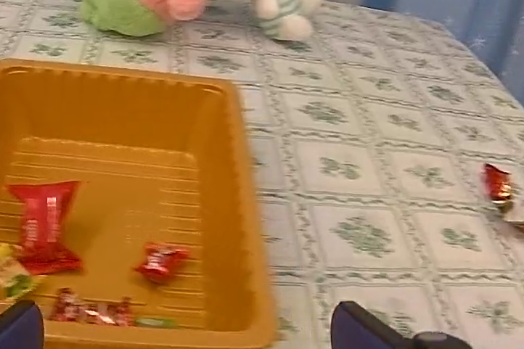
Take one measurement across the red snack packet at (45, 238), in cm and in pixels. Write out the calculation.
True size ≈ 6.1 cm
Edges: (42, 184), (47, 273)
Size in pixels = √((47 − 42)² + (273 − 184)²) = 89 px
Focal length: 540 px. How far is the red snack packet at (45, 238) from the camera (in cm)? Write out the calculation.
Depth = focal length × true size / size in pixels = 540 × 6.1 / 89 = 37.0 cm
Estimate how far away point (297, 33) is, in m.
0.668
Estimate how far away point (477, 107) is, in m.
0.641
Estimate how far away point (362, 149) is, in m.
0.524
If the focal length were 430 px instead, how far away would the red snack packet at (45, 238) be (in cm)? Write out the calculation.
Depth = focal length × true size / size in pixels = 430 × 6.1 / 89 = 29.5 cm
